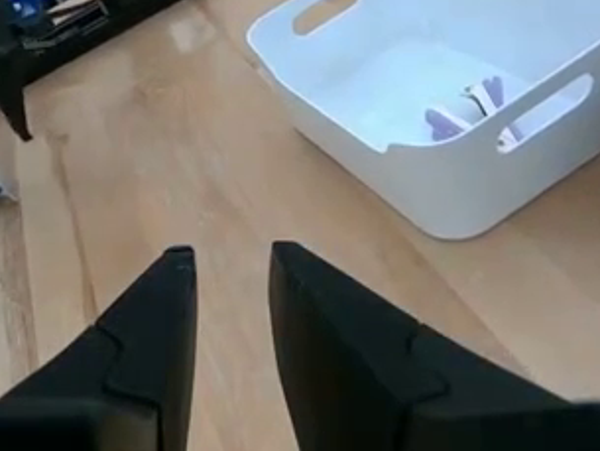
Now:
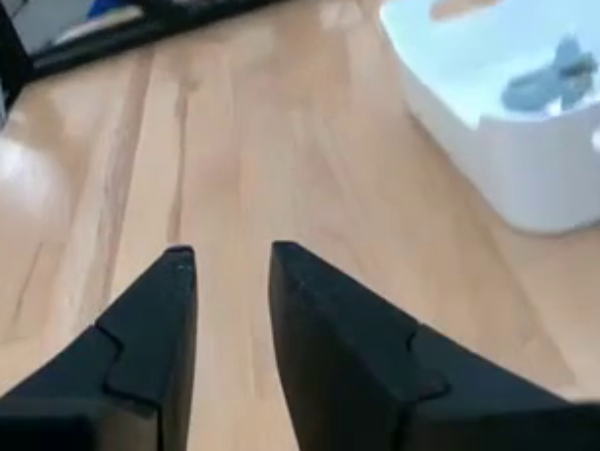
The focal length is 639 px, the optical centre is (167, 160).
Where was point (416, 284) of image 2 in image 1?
hidden
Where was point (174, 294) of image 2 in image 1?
on the gripper
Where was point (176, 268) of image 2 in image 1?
on the gripper
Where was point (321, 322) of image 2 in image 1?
on the gripper
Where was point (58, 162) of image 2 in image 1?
out of view
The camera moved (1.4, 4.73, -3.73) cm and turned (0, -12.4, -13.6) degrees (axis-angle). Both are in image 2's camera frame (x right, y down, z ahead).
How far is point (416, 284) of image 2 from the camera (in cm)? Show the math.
Match in image 1: hidden, so can't triangulate
Estimated depth ≈ 34.4 cm
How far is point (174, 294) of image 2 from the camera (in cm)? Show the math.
Match in image 1: it moves with the camera, so can't triangulate
Estimated depth ≈ 8.2 cm
